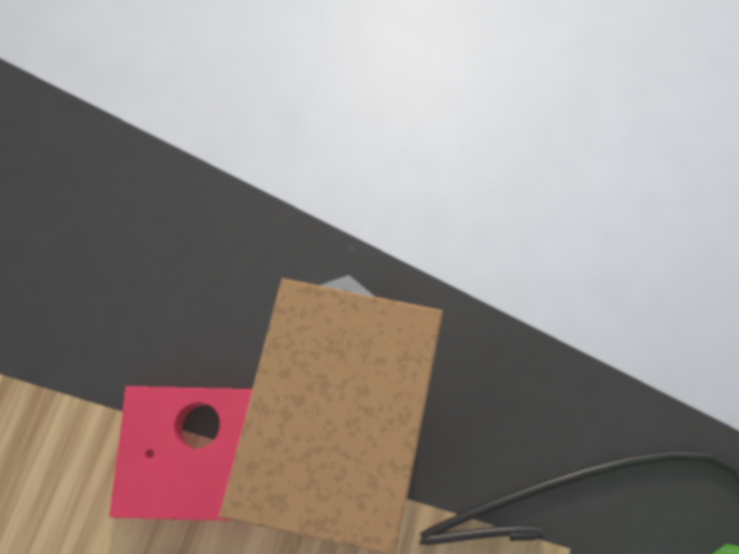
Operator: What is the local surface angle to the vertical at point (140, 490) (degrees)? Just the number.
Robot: 90
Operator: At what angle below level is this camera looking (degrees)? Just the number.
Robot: 73
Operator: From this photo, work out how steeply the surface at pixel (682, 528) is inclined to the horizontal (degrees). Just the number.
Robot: 0
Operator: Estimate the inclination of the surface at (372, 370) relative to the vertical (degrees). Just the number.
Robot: 90
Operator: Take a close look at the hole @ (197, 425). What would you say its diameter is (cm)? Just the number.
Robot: 2.8
